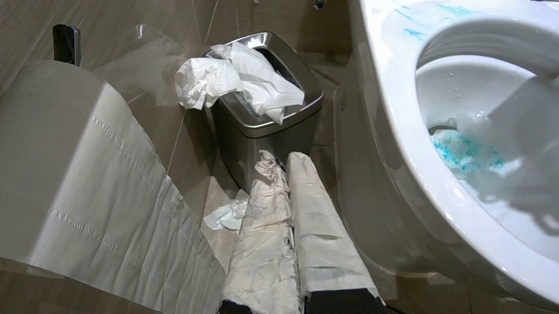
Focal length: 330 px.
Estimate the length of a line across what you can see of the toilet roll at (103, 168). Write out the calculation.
Real size ~ 9.1 cm
Edge pixels: (69, 278), (125, 102)
Apparent size = sqrt((125 - 69)**2 + (278 - 102)**2) = 185 px
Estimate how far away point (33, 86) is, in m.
0.144
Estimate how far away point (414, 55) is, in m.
0.424
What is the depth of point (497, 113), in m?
0.545
